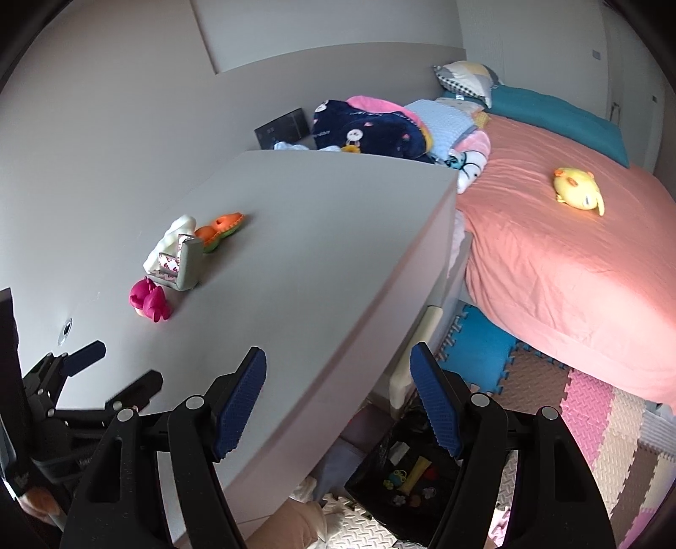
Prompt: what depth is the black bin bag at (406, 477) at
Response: The distance from the camera to the black bin bag at (406, 477) is 607 mm.

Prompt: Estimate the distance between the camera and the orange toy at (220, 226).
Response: The z-distance from the camera to the orange toy at (220, 226) is 279 mm.

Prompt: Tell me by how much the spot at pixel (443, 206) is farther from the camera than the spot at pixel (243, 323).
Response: The offset in depth of the spot at pixel (443, 206) relative to the spot at pixel (243, 323) is 72 mm.

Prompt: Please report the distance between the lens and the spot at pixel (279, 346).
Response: From the viewpoint of this photo, the spot at pixel (279, 346) is 191 mm away.

